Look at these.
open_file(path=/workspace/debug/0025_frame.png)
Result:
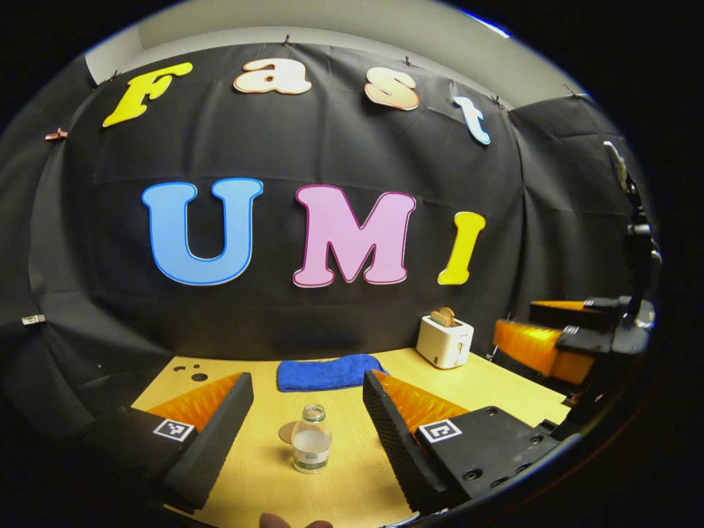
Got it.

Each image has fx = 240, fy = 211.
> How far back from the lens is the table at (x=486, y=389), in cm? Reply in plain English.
Roughly 57.4cm from the viewpoint.
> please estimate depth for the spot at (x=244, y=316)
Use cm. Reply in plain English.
Estimated at 60.3cm.
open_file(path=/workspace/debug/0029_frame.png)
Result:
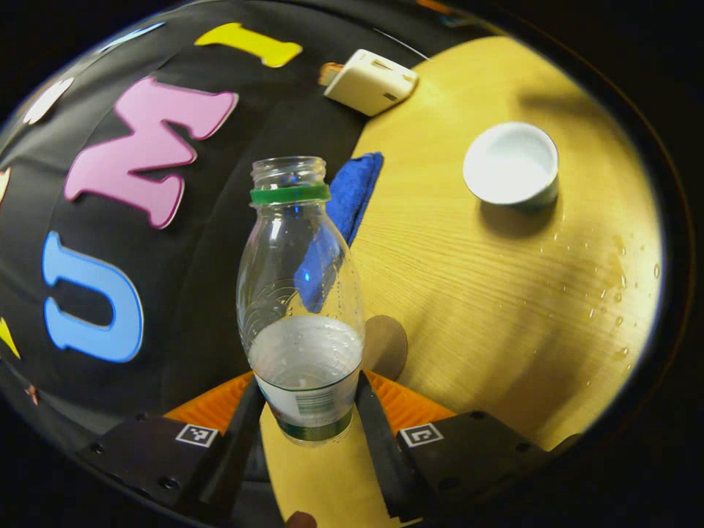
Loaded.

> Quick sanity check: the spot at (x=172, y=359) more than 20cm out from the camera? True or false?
True.
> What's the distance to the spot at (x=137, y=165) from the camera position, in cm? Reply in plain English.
Roughly 27.4cm from the viewpoint.
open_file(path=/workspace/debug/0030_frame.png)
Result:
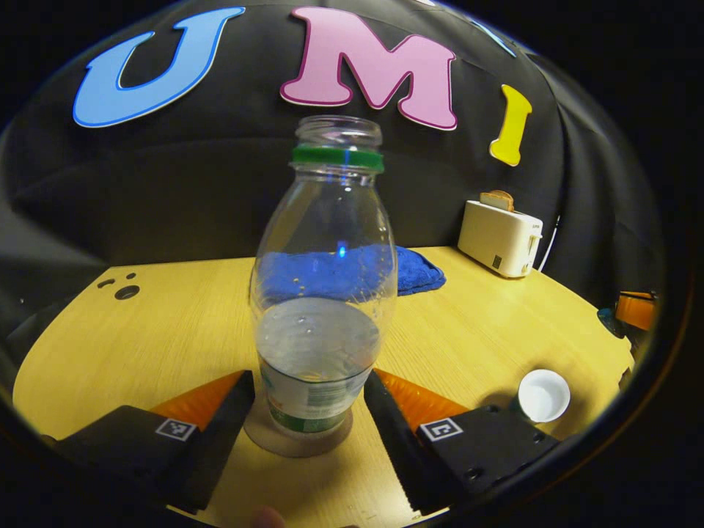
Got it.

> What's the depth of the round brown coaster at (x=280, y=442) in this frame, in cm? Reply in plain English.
About 13.1cm from the camera.
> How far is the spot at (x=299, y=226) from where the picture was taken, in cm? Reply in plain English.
About 7.9cm from the camera.
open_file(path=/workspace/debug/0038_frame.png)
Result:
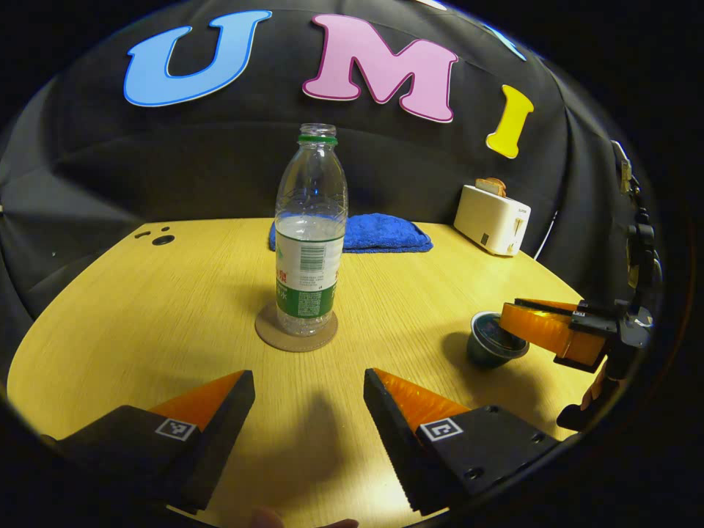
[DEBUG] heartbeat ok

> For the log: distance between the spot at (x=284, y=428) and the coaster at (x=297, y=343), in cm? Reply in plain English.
Best guess: 10.6cm.
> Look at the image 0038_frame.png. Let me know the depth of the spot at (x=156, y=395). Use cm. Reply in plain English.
Its depth is about 13.0cm.
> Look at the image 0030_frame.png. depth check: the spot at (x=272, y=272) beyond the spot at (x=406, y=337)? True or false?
False.
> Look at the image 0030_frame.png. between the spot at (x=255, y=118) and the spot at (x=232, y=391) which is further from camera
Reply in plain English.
The spot at (x=255, y=118) is more distant.
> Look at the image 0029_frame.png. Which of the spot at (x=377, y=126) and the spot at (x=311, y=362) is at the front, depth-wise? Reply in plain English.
It looks like the spot at (x=311, y=362) is nearer.
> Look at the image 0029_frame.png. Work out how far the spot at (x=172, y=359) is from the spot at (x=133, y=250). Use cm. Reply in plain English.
Best guess: 31.6cm.
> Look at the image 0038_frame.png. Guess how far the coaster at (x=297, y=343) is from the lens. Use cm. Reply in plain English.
The coaster at (x=297, y=343) sits about 23.3cm away.
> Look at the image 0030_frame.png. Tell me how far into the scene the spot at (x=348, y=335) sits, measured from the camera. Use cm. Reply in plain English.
Its depth is about 8.8cm.
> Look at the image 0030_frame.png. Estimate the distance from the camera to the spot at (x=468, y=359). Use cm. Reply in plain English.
Its depth is about 24.8cm.
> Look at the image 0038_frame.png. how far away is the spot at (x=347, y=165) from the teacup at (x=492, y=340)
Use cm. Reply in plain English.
~45.5cm
